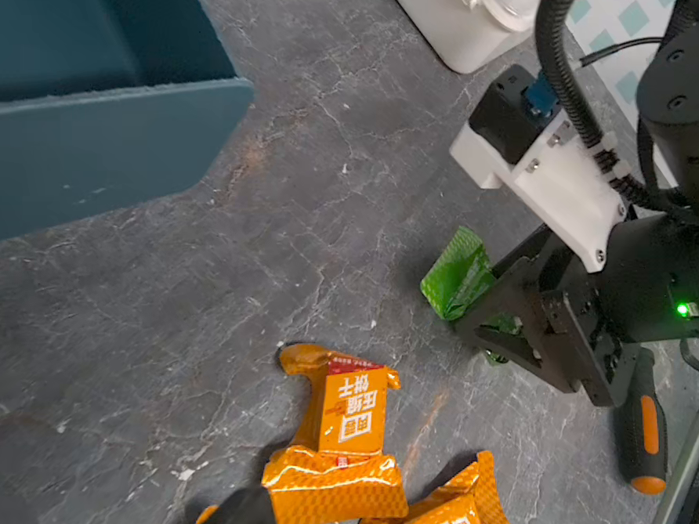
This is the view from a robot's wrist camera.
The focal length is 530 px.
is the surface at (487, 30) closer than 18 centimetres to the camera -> Nope
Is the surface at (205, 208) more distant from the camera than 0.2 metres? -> Yep
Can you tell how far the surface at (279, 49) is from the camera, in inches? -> 13.9 inches
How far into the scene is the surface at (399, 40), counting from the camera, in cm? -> 40.7 centimetres
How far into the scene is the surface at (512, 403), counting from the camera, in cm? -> 32.5 centimetres
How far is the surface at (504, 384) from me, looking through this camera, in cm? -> 32.7 centimetres
